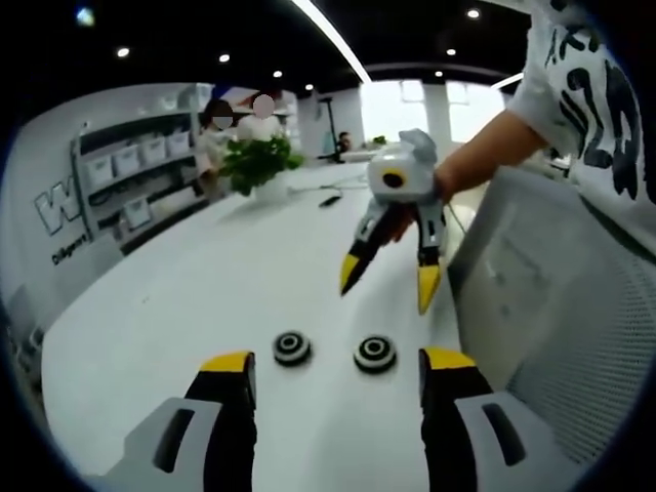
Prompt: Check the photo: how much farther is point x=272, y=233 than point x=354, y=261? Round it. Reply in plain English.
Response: Depth difference is 0.3 metres.

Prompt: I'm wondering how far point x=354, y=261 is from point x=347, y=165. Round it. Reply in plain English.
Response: Around 1.6 metres, point to point.

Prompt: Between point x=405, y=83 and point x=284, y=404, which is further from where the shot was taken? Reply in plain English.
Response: Point x=405, y=83 is farther.

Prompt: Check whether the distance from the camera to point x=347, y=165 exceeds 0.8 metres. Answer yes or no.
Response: Yes.

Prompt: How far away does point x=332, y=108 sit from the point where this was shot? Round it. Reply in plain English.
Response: Around 4.4 metres.

